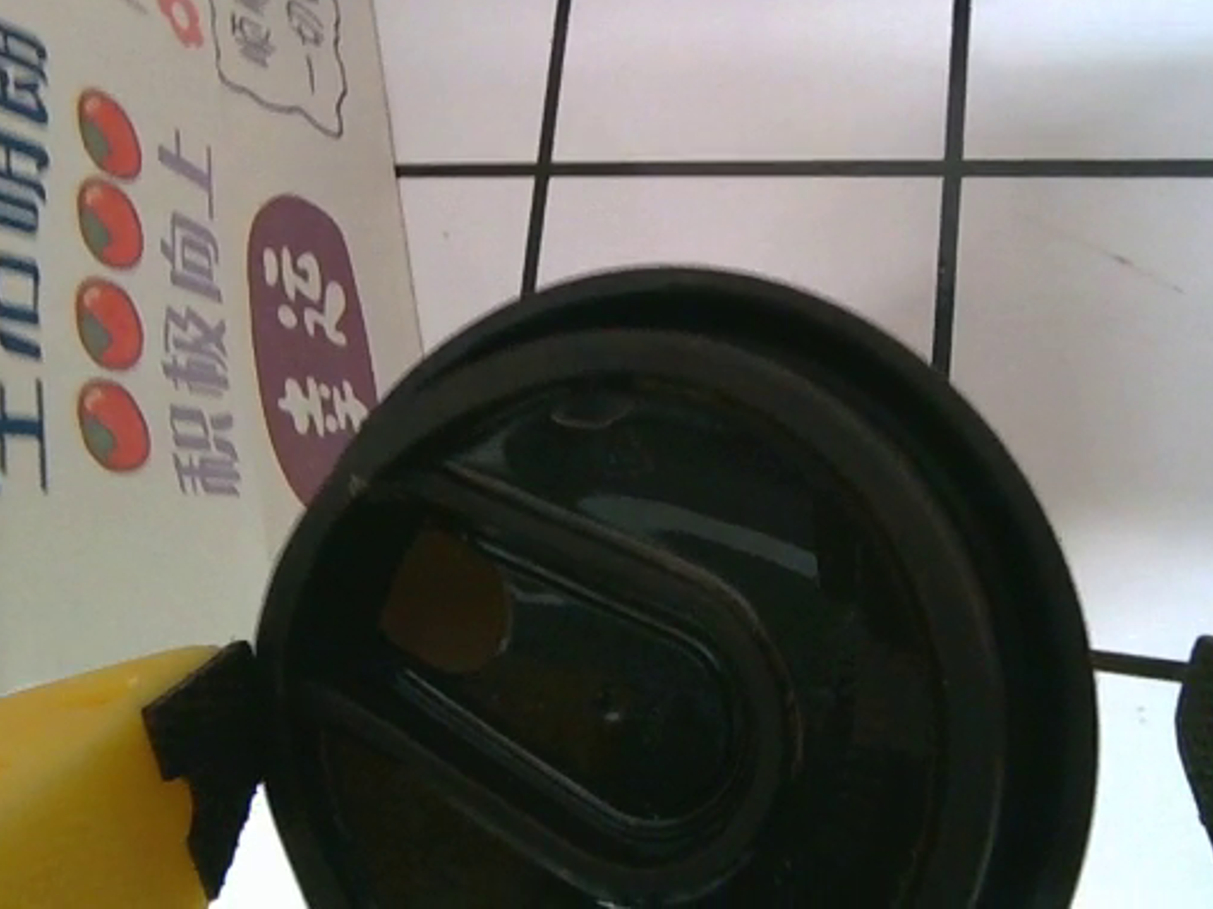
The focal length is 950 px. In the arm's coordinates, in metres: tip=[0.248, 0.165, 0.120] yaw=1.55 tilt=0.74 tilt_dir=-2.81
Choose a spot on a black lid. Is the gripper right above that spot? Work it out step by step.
Black lid: at (514, 675)
Where the gripper would land: (717, 693)
Gap right in the image ≈ -0.017 m
Gap up in the image ≈ 0.003 m
Image right, in the arm's axes = (cos(yaw), sin(yaw)) = (cos(1.55), sin(1.55)) = (0.021, 1.000)
Image up, in the arm's axes = (-sin(yaw), cos(yaw)) = (-1.000, 0.021)
Move = gap right × image right + gap up × image up = -0.017 × (0.021, 1.000) + 0.003 × (-1.000, 0.021) = (-0.003, -0.017) m
Goal = tip + move = (0.248, 0.165) + (-0.003, -0.017) = (0.245, 0.148) m
Length of the move = √((-0.003)² + (-0.017)²) = 0.017 m
Lined up (within 0.02 m)? 0.017 < 0.02, so yes
